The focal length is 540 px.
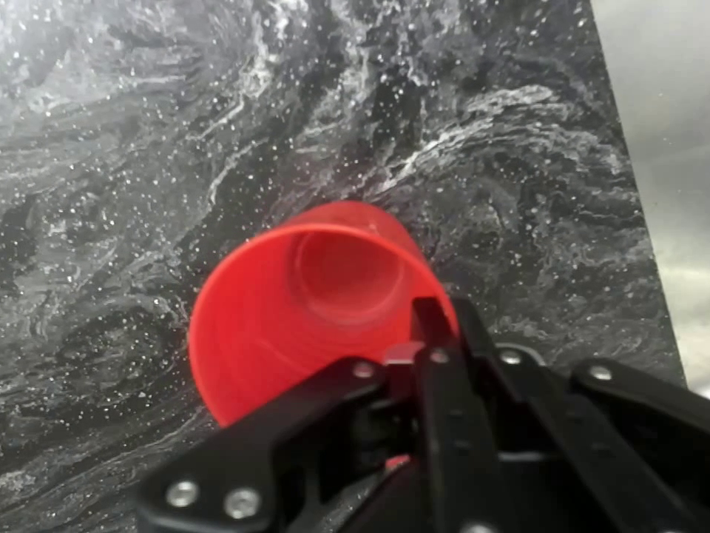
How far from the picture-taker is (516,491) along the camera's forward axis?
8.6 centimetres

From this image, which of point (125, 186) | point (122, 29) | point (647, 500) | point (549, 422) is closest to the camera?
point (647, 500)

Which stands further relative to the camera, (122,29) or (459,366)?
(122,29)

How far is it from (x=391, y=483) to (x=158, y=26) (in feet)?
0.618

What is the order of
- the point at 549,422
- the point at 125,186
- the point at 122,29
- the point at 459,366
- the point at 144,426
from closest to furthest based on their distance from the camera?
the point at 549,422 → the point at 459,366 → the point at 122,29 → the point at 125,186 → the point at 144,426

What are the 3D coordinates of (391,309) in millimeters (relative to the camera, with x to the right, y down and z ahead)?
(15, 18, 229)

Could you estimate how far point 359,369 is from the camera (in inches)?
4.75

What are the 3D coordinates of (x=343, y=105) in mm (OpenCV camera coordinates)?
(-5, -64, 215)

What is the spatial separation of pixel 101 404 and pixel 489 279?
19.2cm

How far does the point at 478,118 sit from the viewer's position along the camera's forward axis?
215 millimetres

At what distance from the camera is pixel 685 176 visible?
1.200 ft

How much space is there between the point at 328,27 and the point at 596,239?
138 mm

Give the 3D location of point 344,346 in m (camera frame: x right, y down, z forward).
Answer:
(-0.004, 0.032, 0.217)

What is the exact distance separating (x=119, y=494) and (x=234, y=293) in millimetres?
170

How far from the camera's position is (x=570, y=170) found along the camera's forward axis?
221mm

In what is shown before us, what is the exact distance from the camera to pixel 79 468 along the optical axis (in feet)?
0.897

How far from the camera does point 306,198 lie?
228 millimetres

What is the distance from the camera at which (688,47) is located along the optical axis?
0.337 metres

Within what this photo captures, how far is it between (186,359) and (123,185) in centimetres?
8.4

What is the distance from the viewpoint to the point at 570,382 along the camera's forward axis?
12.3cm

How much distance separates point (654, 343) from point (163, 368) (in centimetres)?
22.6

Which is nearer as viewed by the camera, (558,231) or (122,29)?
(122,29)

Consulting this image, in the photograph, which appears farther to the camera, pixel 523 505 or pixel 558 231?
pixel 558 231
